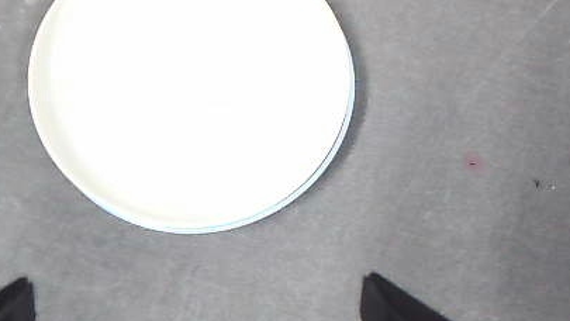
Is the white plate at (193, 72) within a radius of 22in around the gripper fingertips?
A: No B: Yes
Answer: B: Yes
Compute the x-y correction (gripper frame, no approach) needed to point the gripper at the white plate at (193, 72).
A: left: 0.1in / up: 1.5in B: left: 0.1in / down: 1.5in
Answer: B: left: 0.1in / down: 1.5in
